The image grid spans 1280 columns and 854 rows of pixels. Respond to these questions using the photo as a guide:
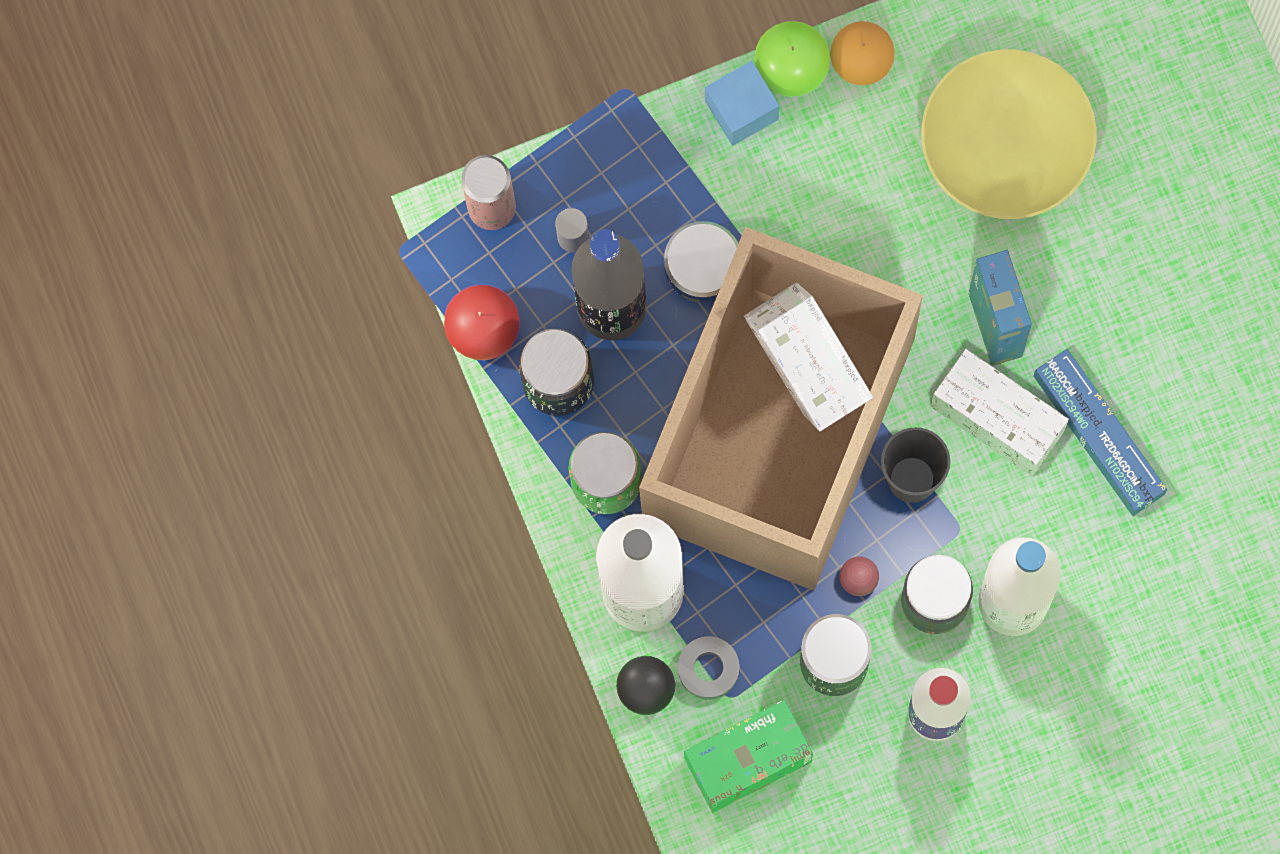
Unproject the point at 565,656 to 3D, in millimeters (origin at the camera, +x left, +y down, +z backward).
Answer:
(95, 292, -5969)

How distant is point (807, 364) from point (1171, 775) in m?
0.613

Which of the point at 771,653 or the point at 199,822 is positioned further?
the point at 199,822

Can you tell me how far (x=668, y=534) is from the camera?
484.1 cm

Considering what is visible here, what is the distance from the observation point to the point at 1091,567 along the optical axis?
199.83 inches

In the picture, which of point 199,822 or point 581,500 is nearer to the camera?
point 581,500

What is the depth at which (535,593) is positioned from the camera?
5.986 m

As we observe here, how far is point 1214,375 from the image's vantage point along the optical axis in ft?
16.778

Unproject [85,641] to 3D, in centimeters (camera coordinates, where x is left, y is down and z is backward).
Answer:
(70.8, 27.4, -598.5)

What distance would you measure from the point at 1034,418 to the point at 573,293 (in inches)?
20.75

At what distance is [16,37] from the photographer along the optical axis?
614.0 cm

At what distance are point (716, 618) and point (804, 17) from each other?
1.296m

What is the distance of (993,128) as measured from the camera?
16.954ft

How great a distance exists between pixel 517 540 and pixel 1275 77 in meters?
1.303

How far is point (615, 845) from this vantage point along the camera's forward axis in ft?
19.429

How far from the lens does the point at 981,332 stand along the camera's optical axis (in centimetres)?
512.0

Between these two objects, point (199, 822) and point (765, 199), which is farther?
point (199, 822)
